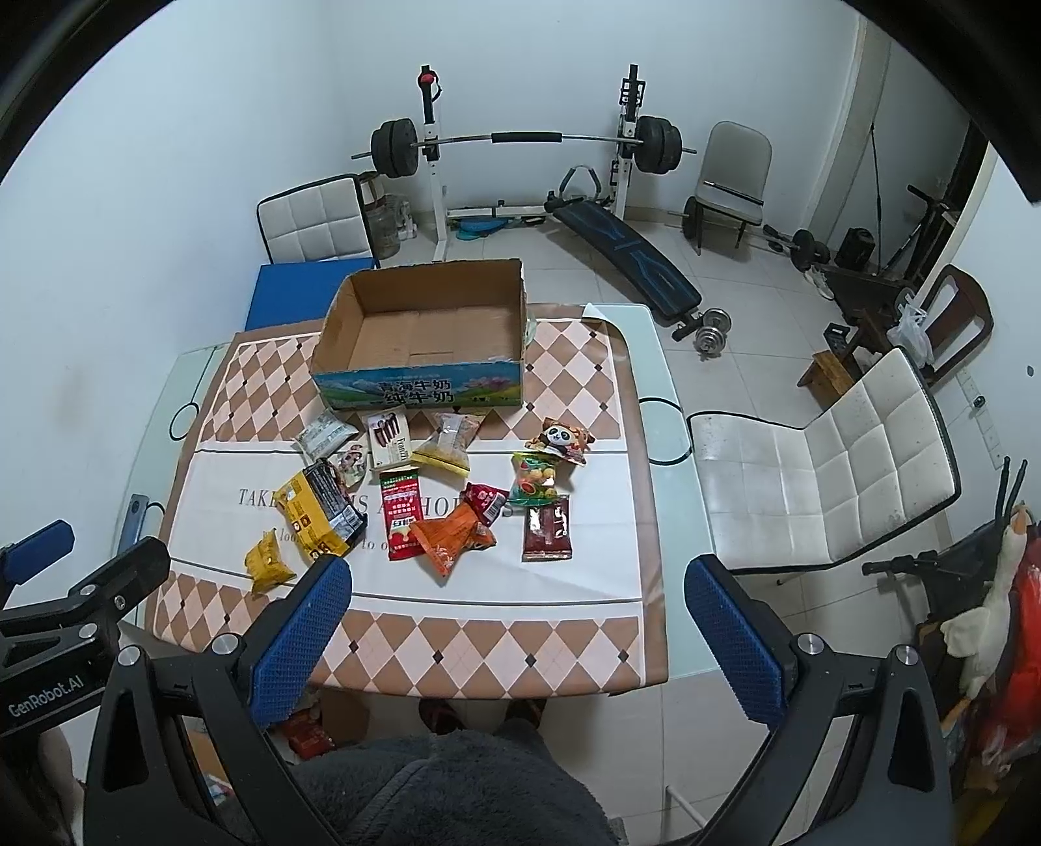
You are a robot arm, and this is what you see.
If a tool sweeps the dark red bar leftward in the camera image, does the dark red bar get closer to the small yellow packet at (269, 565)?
Yes
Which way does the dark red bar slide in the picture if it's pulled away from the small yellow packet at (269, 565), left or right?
Right
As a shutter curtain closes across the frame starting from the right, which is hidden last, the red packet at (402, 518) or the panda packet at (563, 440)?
The red packet
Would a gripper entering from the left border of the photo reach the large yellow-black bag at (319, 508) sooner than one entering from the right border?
Yes
